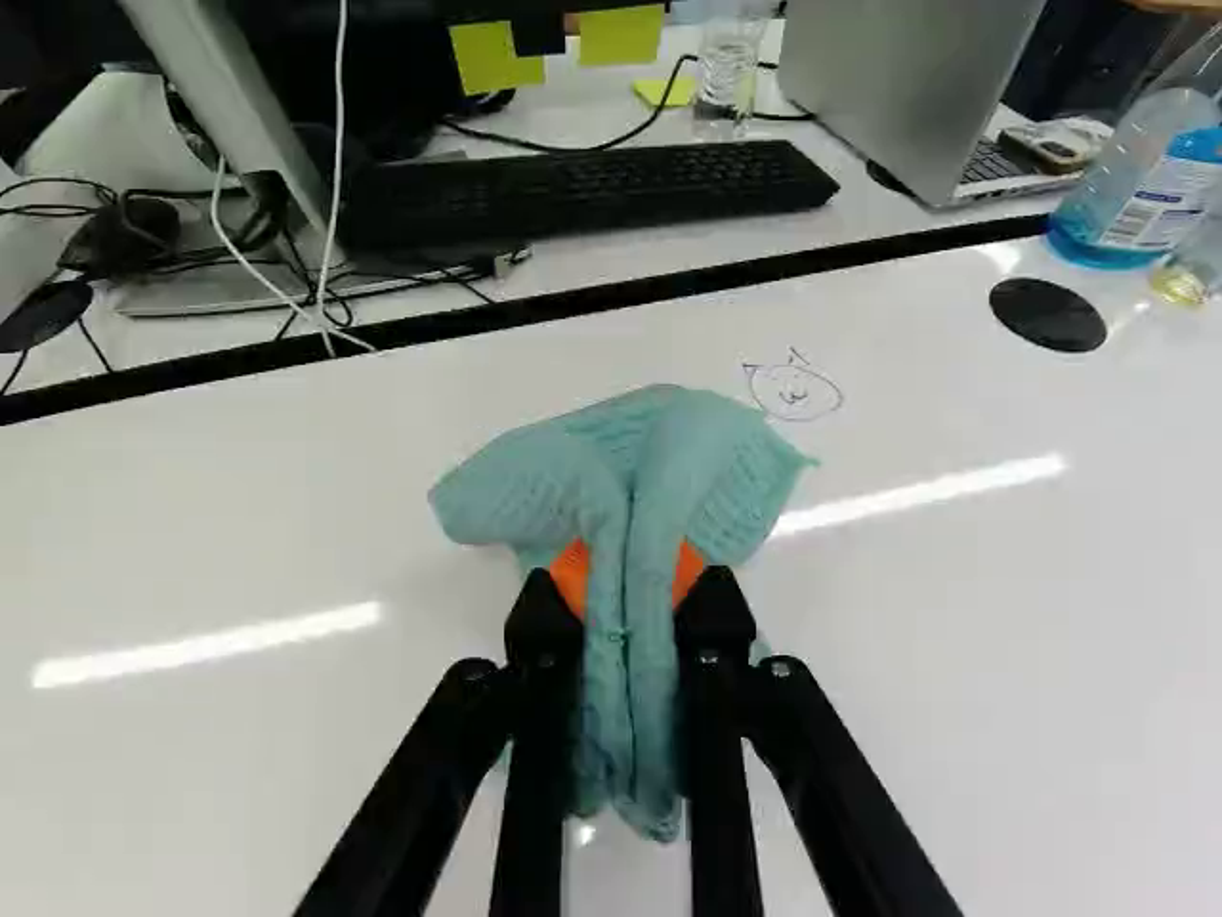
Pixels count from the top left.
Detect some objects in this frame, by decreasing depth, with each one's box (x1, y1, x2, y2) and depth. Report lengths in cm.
1. yellow sticky note: [632, 75, 697, 107]; 57.4 cm
2. black keyboard: [962, 139, 1039, 183]; 45.3 cm
3. clear plastic bottle: [693, 0, 775, 139]; 42.5 cm
4. silver laptop: [779, 0, 1077, 208]; 40.1 cm
5. yellow sticky note: [579, 4, 664, 65]; 39.8 cm
6. yellow sticky note: [449, 21, 544, 96]; 38.9 cm
7. black keyboard: [340, 141, 838, 252]; 38.5 cm
8. black computer mouse: [59, 197, 181, 279]; 37.4 cm

